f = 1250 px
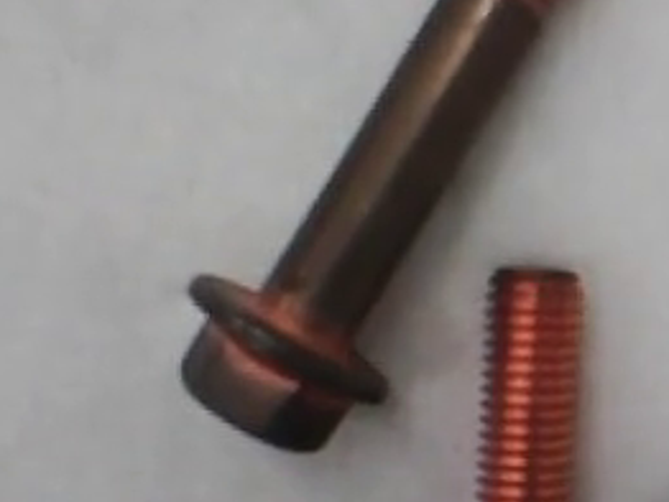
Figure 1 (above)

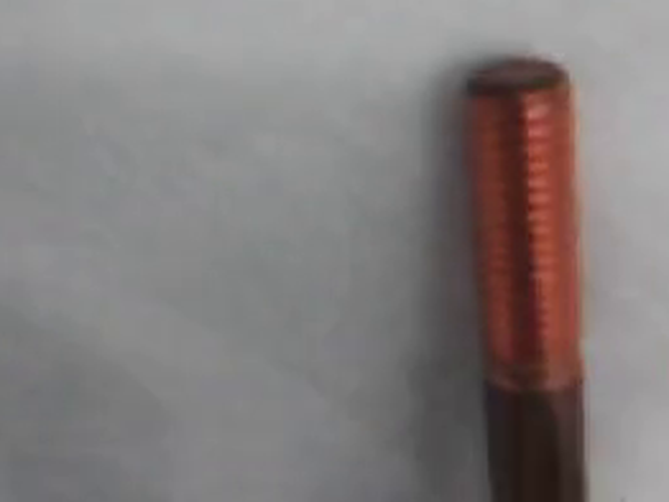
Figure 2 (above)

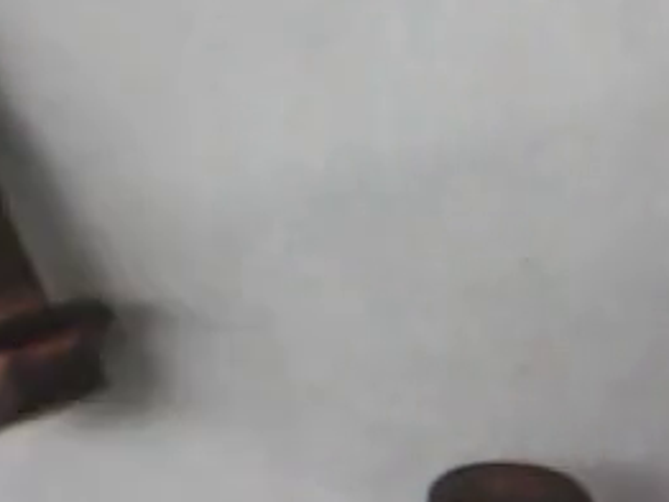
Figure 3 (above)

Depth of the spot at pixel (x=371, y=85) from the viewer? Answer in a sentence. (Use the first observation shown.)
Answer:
Relative to the camera, the spot at pixel (x=371, y=85) sits at a depth of 4.5 in.
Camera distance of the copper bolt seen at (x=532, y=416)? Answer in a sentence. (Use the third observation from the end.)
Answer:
Seen from the camera, the copper bolt seen at (x=532, y=416) lies at a depth of 4.1 in.
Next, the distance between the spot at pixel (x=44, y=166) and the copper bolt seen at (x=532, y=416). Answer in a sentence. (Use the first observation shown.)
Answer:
distance from the spot at pixel (x=44, y=166) to the copper bolt seen at (x=532, y=416) is roughly 2.0 in
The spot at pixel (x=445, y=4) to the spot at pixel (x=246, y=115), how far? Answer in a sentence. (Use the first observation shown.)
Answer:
A string stretched from the spot at pixel (x=445, y=4) to the spot at pixel (x=246, y=115) would measure 0.9 in.
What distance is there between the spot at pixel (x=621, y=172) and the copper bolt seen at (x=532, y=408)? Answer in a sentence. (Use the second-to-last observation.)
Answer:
The estimated distance from the copper bolt seen at (x=532, y=408) to the spot at pixel (x=621, y=172) is 1.1 in.
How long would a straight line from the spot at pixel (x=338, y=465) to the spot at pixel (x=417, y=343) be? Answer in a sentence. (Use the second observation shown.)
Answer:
The estimated distance from the spot at pixel (x=417, y=343) to the spot at pixel (x=338, y=465) is 0.7 in.
